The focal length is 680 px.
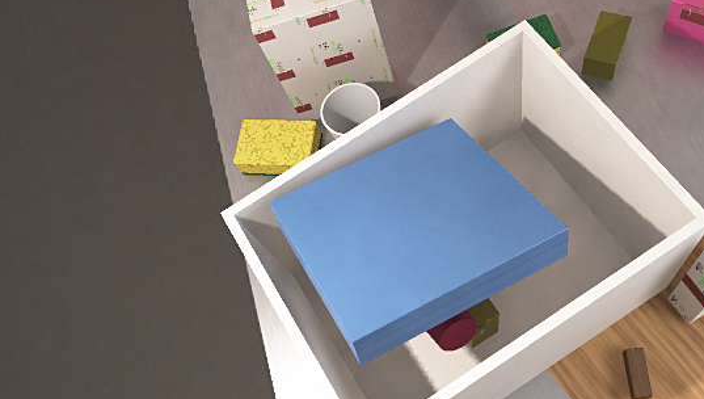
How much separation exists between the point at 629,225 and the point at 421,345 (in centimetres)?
29.6

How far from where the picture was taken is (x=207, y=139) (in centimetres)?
183.6

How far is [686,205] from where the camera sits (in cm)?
63.0

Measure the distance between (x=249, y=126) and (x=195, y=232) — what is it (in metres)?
0.785

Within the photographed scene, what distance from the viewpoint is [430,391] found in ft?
2.702

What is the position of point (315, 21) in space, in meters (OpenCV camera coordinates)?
(-0.045, -0.218, 0.847)

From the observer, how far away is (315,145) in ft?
3.231

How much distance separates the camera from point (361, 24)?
867 millimetres

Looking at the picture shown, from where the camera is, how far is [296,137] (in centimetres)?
97.9

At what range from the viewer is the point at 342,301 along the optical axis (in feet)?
2.023

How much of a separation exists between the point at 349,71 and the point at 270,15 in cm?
14.6

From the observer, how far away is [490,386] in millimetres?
681

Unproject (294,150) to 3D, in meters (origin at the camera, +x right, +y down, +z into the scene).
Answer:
(-0.082, -0.069, 0.971)

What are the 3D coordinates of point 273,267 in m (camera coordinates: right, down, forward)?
(-0.091, 0.078, 0.783)

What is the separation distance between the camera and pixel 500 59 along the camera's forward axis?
2.540 ft
